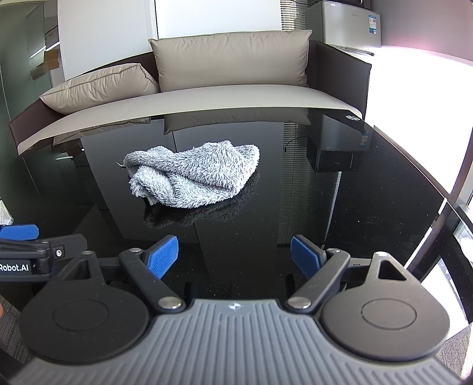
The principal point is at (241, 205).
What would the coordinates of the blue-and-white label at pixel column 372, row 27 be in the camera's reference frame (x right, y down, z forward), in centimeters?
(96.1, -111.9, 99.6)
